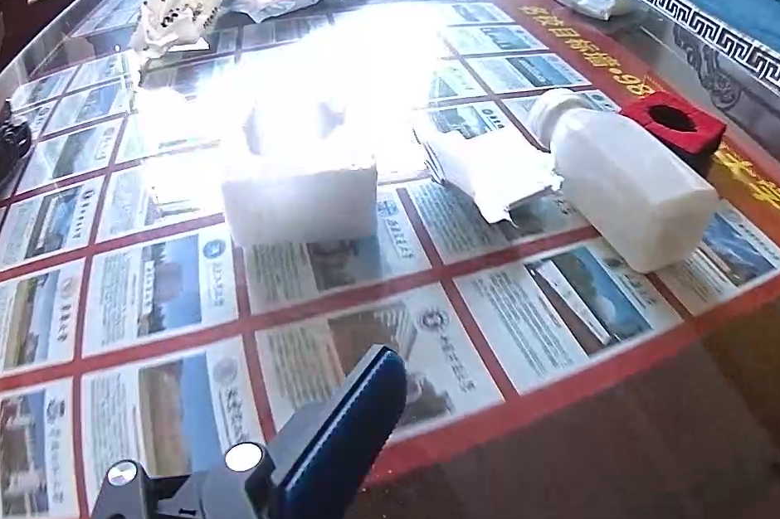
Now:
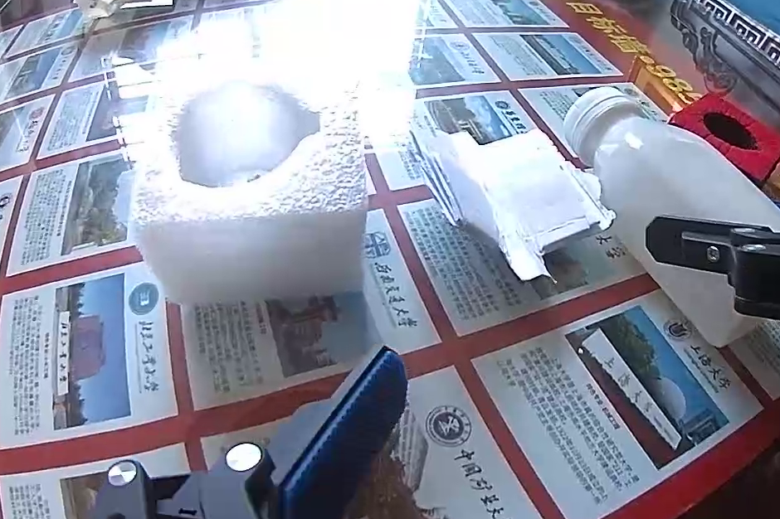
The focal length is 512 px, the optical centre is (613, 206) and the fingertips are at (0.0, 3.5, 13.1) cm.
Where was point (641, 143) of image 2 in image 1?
[581, 126]
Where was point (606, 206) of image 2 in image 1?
[557, 174]
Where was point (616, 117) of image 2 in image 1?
[565, 109]
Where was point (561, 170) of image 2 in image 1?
[526, 153]
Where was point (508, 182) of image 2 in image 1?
[485, 163]
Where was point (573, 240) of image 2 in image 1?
[533, 200]
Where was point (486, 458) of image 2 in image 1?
[458, 342]
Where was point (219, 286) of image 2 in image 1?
[273, 233]
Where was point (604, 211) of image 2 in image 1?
[555, 177]
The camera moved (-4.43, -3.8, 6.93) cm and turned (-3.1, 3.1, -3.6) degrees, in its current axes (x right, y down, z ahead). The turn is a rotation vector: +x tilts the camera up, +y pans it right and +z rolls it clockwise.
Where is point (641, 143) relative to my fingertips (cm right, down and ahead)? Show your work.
Same point in image 1: (581, 126)
Lens distortion: small
Without the rotation = (581, 126) rotated by (3.1, -3.1, 3.6) degrees = (559, 94)
Disparity in x = 559 - 641 = -82 px
Pixels from centre = 559 - 613 = -54 px
Depth = (focal length × move right - pixels from centre × move ahead) / disparity = (512 × (-4.43) - (-54) × 6.93) / (-82) = (-2268.16 - (-374.22)) / (-82) = -1893.94 / (-82) = 23.1 cm
Right of the camera = (x - centre x) × depth / focal length = (641 - 613) × 23.1 / 512 = 1.3 cm
Down from the camera = (y - centre y) × depth / focal length = (143 - 206) × 23.1 / 512 = -2.8 cm
From the fingertips = (right, down, depth) - fingertips = (1.3, -2.8, 23.1) - (0.0, 3.5, 13.1) = (1.3, -6.3, 10.0) cm
Between the fingers? no
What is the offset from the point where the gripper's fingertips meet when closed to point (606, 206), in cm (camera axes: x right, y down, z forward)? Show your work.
Same point in image 1: (557, 174)
Lens distortion: small
Without the rotation = (557, 174) rotated by (3.1, -3.1, 3.6) degrees = (531, 141)
Disparity in x = 531 - 606 = -75 px
Pixels from centre = 531 - 613 = -82 px
Depth = (focal length × move right - pixels from centre × move ahead) / disparity = (512 × (-4.43) - (-82) × 6.93) / (-75) = (-2268.16 - (-568.26)) / (-75) = -1699.9 / (-75) = 22.7 cm
Right of the camera = (x - centre x) × depth / focal length = (606 - 613) × 22.7 / 512 = -0.3 cm
Down from the camera = (y - centre y) × depth / focal length = (206 - 206) × 22.7 / 512 = 0.0 cm
From the fingertips = (right, down, depth) - fingertips = (-0.3, 0.0, 22.7) - (0.0, 3.5, 13.1) = (-0.3, -3.5, 9.6) cm
Between the fingers? no
